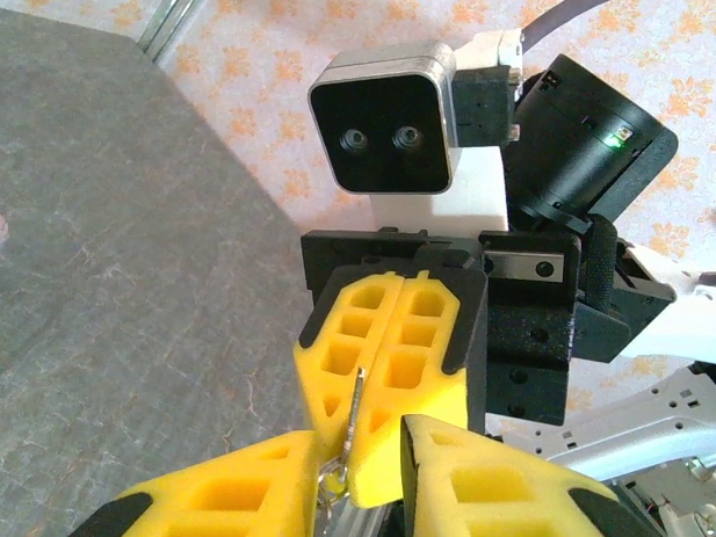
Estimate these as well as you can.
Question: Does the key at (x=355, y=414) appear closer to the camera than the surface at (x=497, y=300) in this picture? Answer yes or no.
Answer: Yes

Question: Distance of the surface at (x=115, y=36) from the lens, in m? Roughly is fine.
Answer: 0.71 meters.

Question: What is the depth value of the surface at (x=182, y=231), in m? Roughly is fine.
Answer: 0.54 meters, roughly.

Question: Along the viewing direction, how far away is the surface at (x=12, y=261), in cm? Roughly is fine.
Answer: Depth: 37 centimeters.

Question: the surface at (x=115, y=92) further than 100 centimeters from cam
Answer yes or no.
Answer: No

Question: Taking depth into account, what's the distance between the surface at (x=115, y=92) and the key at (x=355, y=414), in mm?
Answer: I'd say 667 millimeters.

